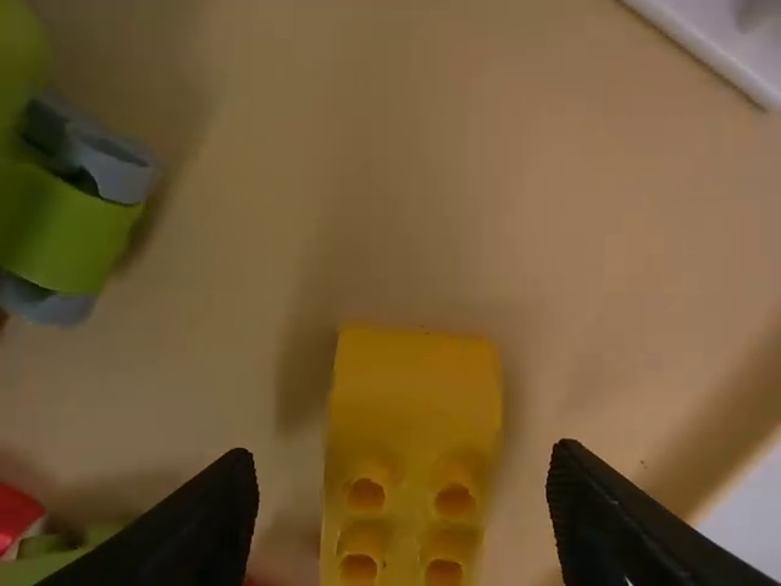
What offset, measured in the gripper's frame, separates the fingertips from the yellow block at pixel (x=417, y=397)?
It's 0.3 centimeters right, 1.9 centimeters up and 0.1 centimeters back.
